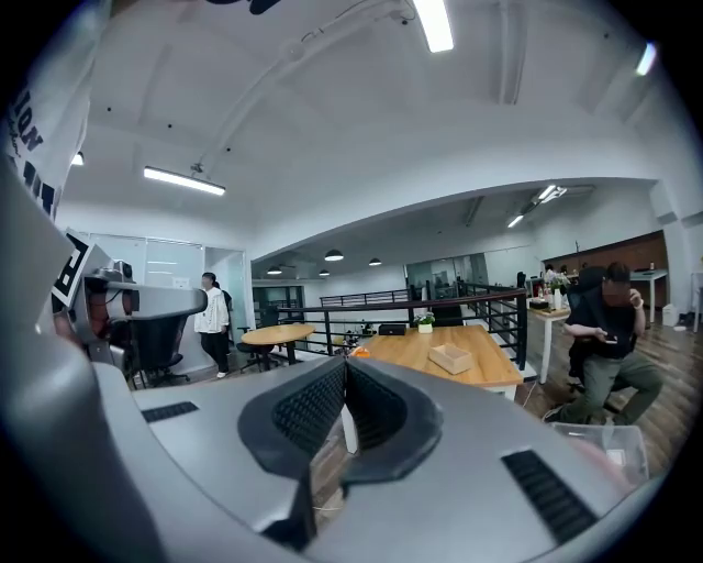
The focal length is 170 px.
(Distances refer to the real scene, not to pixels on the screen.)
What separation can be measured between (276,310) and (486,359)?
300.5cm

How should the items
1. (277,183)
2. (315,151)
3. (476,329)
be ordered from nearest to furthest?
(476,329)
(315,151)
(277,183)

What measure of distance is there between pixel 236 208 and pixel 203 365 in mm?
3594

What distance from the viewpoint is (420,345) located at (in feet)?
3.66

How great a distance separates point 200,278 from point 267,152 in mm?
2751

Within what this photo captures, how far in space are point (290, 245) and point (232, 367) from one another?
263.1 cm

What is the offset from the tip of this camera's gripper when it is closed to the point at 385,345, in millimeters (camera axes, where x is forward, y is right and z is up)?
(1130, 306, -487)

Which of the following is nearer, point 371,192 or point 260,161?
point 371,192

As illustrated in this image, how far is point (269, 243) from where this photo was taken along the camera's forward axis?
10.814 ft

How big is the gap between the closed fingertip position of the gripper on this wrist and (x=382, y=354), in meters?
1.11

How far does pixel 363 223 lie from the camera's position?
232.5 cm

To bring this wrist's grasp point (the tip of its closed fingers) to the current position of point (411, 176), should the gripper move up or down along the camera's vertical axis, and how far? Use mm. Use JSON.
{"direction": "up", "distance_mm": 1335}

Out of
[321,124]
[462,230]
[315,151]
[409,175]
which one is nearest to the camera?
[409,175]

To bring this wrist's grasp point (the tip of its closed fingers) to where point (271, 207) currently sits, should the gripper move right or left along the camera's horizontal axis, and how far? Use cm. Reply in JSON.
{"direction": "left", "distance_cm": 164.2}

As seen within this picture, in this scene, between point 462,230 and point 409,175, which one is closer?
point 409,175

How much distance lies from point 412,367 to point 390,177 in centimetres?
219.0

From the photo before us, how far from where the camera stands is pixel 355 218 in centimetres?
223.8

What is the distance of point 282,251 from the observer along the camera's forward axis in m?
3.20

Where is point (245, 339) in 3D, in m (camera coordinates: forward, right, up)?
(1.775, -1.236, -0.754)

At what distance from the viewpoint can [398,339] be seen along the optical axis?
1356mm

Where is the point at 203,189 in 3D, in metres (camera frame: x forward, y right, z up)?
(1.878, -2.174, 1.333)

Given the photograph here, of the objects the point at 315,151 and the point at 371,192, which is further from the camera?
the point at 315,151

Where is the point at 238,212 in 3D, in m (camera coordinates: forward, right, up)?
(3.400, -2.566, 1.535)

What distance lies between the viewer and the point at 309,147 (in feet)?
8.37

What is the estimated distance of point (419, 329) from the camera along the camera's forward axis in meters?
1.44

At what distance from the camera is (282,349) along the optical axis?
3.23 meters

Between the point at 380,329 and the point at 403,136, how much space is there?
100.47 inches
